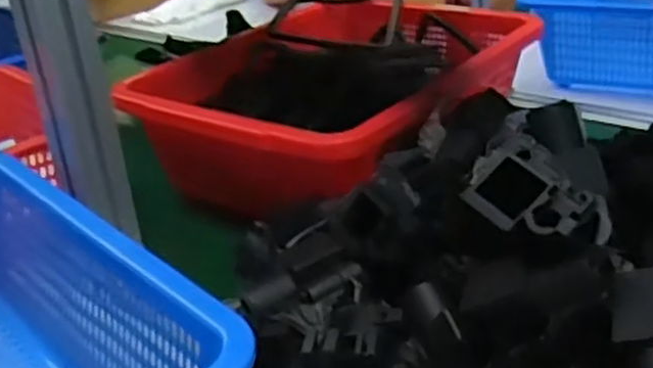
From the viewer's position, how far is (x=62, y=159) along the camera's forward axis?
1.952 feet

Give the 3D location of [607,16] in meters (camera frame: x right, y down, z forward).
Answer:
(0.324, -0.193, 0.896)

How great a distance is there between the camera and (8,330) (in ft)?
1.96

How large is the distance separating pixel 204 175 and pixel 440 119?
0.893 feet

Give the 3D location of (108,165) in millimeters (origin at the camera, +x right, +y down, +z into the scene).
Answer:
(-168, -15, 602)

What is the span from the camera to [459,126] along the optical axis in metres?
0.58

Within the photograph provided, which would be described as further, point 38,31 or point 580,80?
point 580,80

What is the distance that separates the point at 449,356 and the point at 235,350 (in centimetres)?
11.0

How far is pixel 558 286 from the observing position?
375 mm

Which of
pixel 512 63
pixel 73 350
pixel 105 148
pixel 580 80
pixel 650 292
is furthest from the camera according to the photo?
pixel 580 80

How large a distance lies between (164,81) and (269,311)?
1.397 feet

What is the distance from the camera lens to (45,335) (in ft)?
1.87

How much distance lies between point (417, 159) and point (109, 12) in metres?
1.15

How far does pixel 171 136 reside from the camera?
2.432 ft

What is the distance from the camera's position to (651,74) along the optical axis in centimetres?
91.7

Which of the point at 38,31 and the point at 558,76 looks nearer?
the point at 38,31

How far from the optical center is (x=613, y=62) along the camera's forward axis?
0.93 metres

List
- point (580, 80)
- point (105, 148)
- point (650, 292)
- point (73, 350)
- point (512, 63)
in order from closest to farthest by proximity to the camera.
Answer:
1. point (650, 292)
2. point (73, 350)
3. point (105, 148)
4. point (512, 63)
5. point (580, 80)

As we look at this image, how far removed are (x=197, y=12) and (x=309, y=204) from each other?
1047 mm

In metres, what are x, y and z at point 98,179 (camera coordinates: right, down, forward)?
(-0.176, -0.004, 0.601)

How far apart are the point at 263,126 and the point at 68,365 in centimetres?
23.6

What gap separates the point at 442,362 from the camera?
1.325 ft

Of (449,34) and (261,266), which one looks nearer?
(261,266)
